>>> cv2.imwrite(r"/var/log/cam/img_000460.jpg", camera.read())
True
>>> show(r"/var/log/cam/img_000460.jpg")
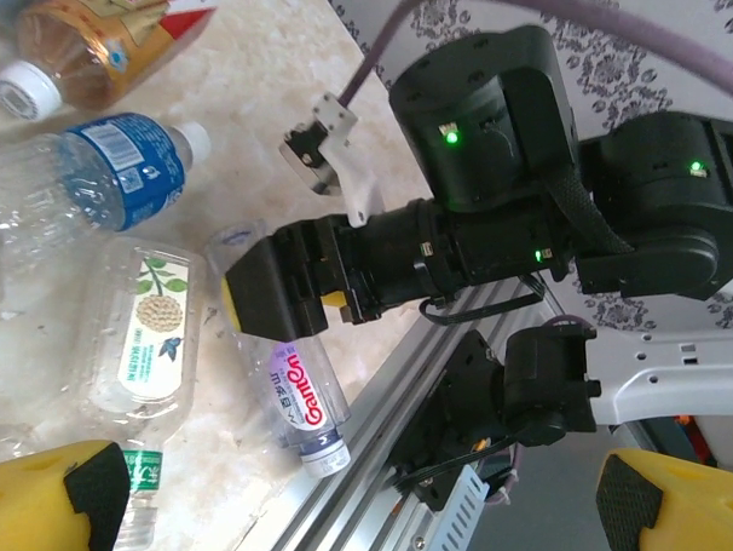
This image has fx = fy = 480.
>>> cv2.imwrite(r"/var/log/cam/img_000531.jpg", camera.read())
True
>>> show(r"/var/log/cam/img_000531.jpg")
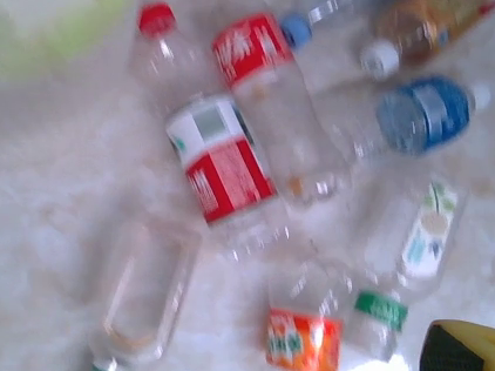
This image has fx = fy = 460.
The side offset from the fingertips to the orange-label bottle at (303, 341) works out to 0.082 m right.
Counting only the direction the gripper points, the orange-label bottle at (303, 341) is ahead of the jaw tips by 0.182 m.
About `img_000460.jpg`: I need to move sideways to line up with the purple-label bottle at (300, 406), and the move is 0.040 m left.
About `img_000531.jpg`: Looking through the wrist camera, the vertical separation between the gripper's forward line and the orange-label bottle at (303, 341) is 0.190 m down.
